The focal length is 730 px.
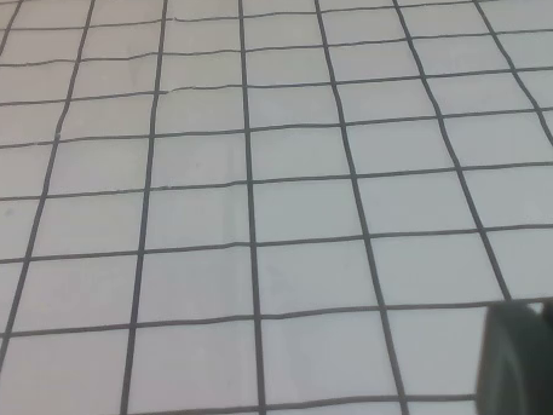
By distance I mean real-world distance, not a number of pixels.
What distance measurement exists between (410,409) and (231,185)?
0.133 meters

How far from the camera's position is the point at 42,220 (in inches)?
12.55

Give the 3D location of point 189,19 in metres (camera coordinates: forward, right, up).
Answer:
(0.446, -0.053, 0.115)

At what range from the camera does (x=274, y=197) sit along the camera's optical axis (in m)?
0.324

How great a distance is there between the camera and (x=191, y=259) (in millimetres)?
299

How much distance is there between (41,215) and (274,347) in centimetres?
12.7

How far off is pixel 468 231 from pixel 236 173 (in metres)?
0.106

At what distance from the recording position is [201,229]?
31.1cm

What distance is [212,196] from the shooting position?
327mm

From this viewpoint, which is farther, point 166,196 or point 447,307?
point 166,196

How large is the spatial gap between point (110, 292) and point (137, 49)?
7.32 inches

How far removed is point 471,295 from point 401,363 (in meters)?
0.042

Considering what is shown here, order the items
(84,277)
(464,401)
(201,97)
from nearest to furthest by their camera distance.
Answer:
(464,401)
(84,277)
(201,97)

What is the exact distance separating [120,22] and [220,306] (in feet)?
0.782

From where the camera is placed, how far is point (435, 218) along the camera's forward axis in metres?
0.311

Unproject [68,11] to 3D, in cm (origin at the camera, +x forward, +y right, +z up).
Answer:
(46.0, -13.1, 12.4)

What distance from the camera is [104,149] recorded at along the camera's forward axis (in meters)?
0.354

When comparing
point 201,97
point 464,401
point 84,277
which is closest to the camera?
point 464,401

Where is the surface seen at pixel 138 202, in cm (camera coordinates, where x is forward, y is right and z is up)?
(32.5, -6.2, 0.2)

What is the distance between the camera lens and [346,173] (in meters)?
0.334

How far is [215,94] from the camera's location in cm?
38.5

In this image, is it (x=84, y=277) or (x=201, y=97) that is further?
(x=201, y=97)
